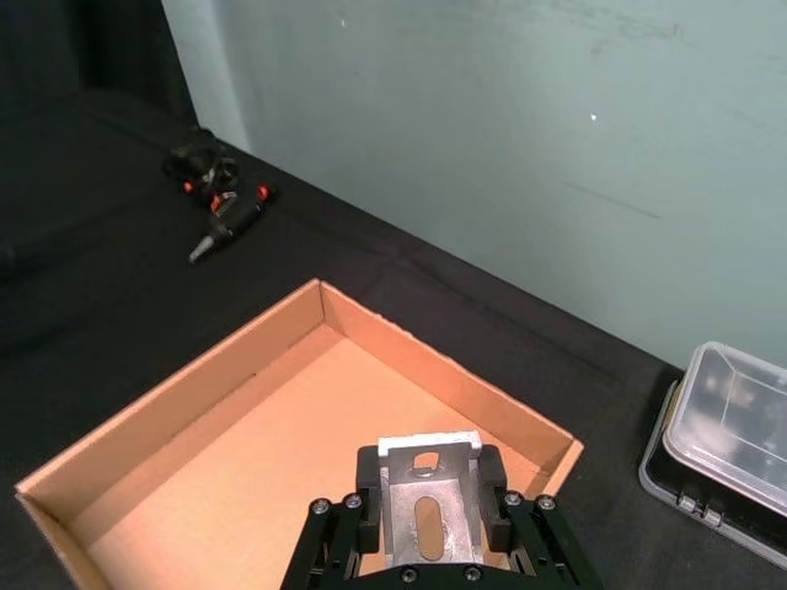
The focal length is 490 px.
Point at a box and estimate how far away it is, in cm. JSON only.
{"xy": [187, 492], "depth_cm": 26.8}
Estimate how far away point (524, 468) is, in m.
0.285
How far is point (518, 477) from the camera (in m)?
0.281
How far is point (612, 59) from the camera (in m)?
0.505
